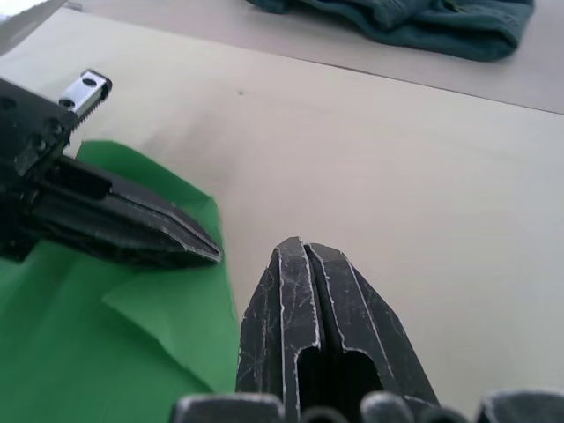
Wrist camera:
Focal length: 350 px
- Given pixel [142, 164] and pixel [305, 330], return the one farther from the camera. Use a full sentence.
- Seen from the camera, of pixel [142, 164] and pixel [305, 330] the further one is pixel [142, 164].
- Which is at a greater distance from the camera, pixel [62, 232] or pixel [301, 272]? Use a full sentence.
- From the camera's viewpoint, the farther of pixel [62, 232] and pixel [301, 272] is pixel [62, 232].
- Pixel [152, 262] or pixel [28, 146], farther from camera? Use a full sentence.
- Of pixel [152, 262] and pixel [28, 146], the one farther from the camera is pixel [152, 262].
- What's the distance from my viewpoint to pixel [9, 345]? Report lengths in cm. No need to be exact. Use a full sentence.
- Pixel [9, 345] sits 14 centimetres from the camera.
